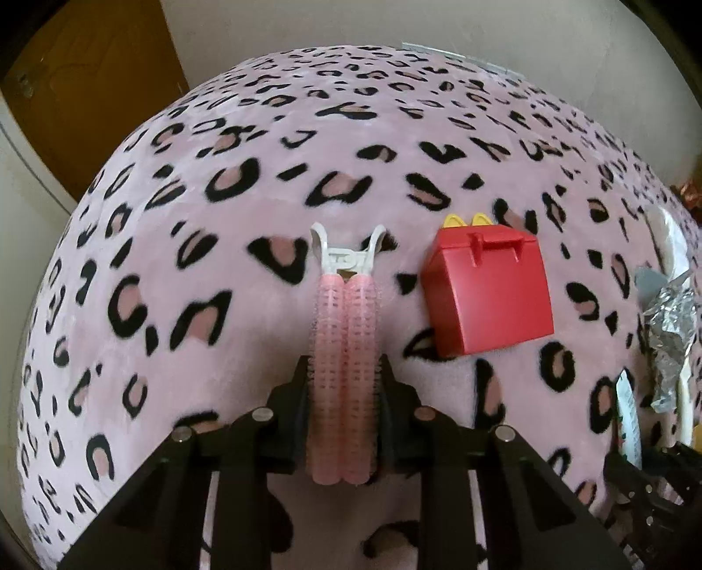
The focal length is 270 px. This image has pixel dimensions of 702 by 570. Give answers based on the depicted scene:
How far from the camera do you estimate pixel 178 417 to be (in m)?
0.10

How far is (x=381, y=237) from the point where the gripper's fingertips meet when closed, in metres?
0.07

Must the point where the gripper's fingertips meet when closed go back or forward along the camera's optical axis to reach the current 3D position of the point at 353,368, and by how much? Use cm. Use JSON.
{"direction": "back", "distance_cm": 3.7}

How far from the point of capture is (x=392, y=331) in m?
0.12

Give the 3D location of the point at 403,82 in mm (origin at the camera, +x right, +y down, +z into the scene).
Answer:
(74, -264, 255)

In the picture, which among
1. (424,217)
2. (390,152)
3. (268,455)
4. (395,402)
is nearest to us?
(268,455)

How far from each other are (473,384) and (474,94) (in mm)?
352

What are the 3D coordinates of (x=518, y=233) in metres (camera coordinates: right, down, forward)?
(0.077, -0.027, 0.099)

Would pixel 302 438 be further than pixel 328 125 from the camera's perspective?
No

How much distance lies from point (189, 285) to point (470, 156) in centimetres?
19.7

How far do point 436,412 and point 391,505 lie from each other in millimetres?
57

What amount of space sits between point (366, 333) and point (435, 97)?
0.29 m

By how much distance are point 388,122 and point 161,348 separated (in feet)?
0.70

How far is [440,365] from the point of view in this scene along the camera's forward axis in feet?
0.38

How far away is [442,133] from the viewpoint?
17.1 centimetres

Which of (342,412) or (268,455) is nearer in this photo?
(268,455)

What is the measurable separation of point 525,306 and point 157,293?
181 mm

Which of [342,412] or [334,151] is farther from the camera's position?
[334,151]

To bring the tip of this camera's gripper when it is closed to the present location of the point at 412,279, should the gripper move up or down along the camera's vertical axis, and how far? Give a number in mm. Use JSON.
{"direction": "up", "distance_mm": 42}

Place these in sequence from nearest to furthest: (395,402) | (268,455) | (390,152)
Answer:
(268,455) < (395,402) < (390,152)

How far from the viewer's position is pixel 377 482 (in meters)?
0.10

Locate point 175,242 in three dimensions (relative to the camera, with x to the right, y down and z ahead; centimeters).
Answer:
(-9.8, -3.0, 13.4)

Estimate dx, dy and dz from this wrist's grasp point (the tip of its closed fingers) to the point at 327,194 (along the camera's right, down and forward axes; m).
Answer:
(-0.009, -0.091, 0.013)

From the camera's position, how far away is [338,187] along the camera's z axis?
0.479 ft

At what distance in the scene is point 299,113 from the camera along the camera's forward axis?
0.606ft

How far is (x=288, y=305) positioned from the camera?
12.1 cm

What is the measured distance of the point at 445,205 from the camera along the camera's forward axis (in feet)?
0.47
